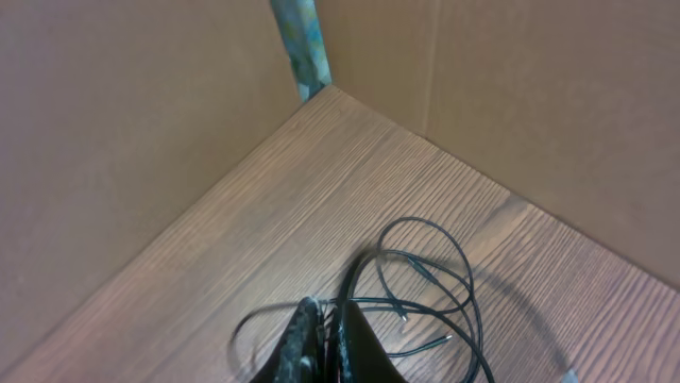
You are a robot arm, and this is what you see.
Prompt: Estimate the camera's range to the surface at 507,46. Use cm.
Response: Maybe 34.4 centimetres.

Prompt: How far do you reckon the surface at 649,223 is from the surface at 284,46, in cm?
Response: Straight line: 52.9 centimetres.

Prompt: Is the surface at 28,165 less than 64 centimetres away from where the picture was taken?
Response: Yes.

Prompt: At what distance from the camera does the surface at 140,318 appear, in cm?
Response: It's roughly 50.1 centimetres from the lens.

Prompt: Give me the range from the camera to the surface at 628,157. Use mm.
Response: Somewhere near 335 millimetres.

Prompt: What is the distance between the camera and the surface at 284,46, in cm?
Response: Close to 54.4 centimetres.

